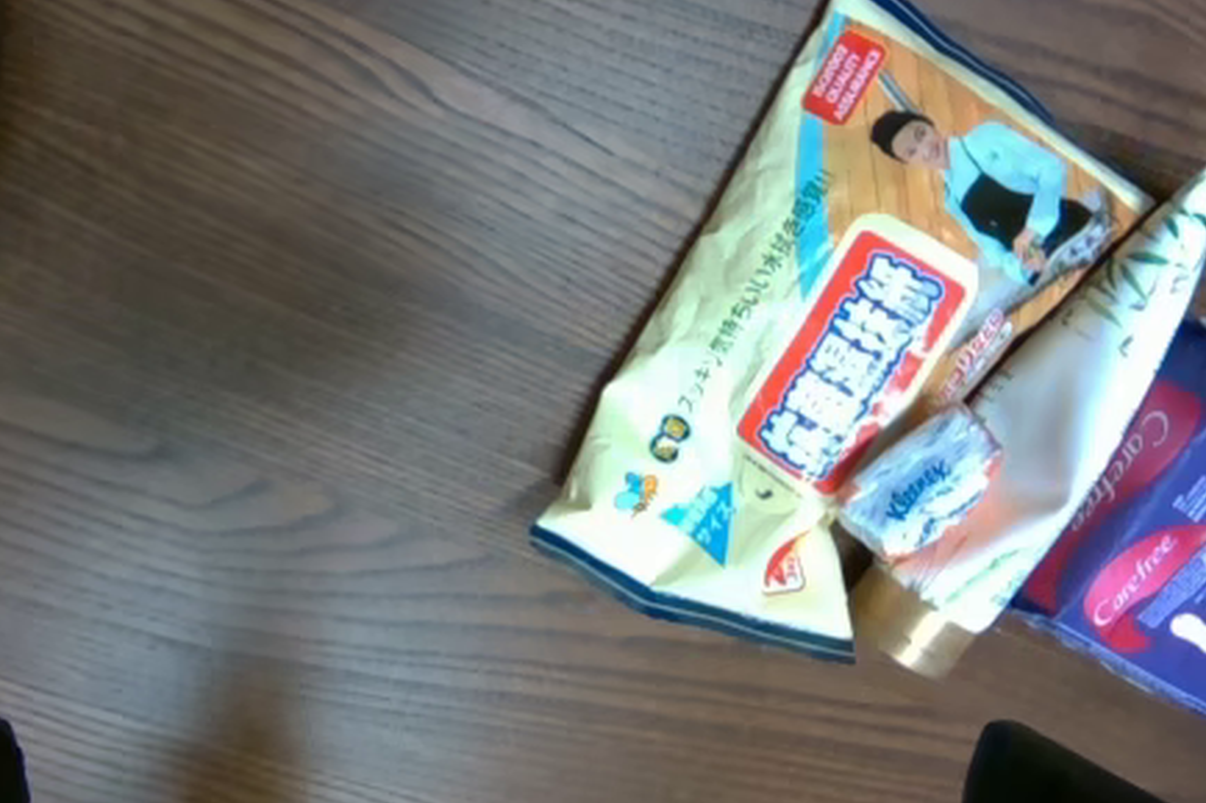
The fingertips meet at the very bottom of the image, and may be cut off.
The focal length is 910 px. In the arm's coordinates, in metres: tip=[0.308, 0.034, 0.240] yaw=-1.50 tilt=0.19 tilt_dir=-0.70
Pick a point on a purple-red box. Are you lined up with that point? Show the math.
Purple-red box: at (1204, 562)
Going straight down, the gripper lands at: (392, 326)
Offset right in the image ≈ 0.316 m
Offset up in the image ≈ -0.089 m
Image right, in the arm's axes = (cos(yaw), sin(yaw)) = (cos(-1.50), sin(-1.50)) = (0.071, -0.997)
Image up, in the arm's axes = (-sin(yaw), cos(yaw)) = (0.997, 0.071)
Move = offset right × image right + offset up × image up = 0.316 × (0.071, -0.997) + (-0.089) × (0.997, 0.071) = (-0.066, -0.321) m
Goal = tip + move = (0.308, 0.034) + (-0.066, -0.321) = (0.242, -0.287) m
Distance to move = √((-0.066)² + (-0.321)²) = 0.328 m
Lined up (within 0.02 m)? 0.328 ≥ 0.02, so no
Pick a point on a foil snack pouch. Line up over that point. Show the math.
Foil snack pouch: at (918, 215)
Going straight down, the gripper lands at: (392, 326)
Offset right in the image ≈ 0.188 m
Offset up in the image ≈ 0.042 m
Image right, in the arm's axes = (cos(yaw), sin(yaw)) = (cos(-1.50), sin(-1.50)) = (0.071, -0.997)
Image up, in the arm's axes = (-sin(yaw), cos(yaw)) = (0.997, 0.071)
Move = offset right × image right + offset up × image up = 0.188 × (0.071, -0.997) + 0.042 × (0.997, 0.071) = (0.055, -0.184) m
Goal = tip + move = (0.308, 0.034) + (0.055, -0.184) = (0.363, -0.150) m
Distance to move = √(0.055² + (-0.184)²) = 0.192 m
Already lined up (within 0.02 m)? 0.192 ≥ 0.02, so no
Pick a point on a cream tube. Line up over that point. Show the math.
Cream tube: at (1054, 404)
Going straight down, the gripper lands at: (392, 326)
Offset right in the image ≈ 0.243 m
Offset up in the image ≈ -0.024 m
Image right, in the arm's axes = (cos(yaw), sin(yaw)) = (cos(-1.50), sin(-1.50)) = (0.071, -0.997)
Image up, in the arm's axes = (-sin(yaw), cos(yaw)) = (0.997, 0.071)
Move = offset right × image right + offset up × image up = 0.243 × (0.071, -0.997) + (-0.024) × (0.997, 0.071) = (-0.007, -0.244) m
Goal = tip + move = (0.308, 0.034) + (-0.007, -0.244) = (0.301, -0.210) m
Distance to move = √((-0.007)² + (-0.244)²) = 0.244 m
Already lined up (within 0.02 m)? 0.244 ≥ 0.02, so no
